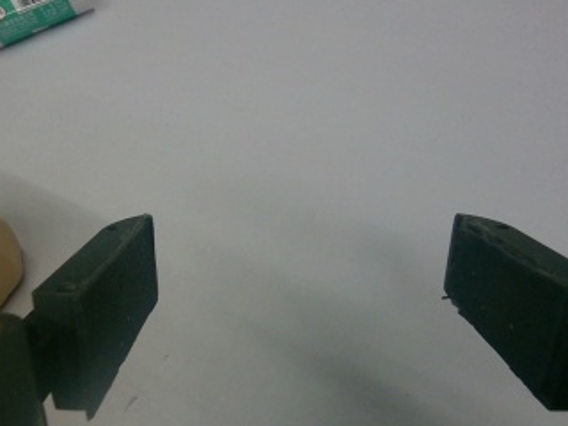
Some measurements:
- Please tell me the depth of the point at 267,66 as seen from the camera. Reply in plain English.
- The distance from the camera to the point at 267,66 is 0.227 m.
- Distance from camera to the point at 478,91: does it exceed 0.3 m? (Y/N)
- N.
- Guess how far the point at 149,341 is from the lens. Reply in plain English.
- The point at 149,341 appears at a camera distance of 0.145 m.
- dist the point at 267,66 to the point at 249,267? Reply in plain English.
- The straight-line distance between the point at 267,66 and the point at 249,267 is 0.129 m.
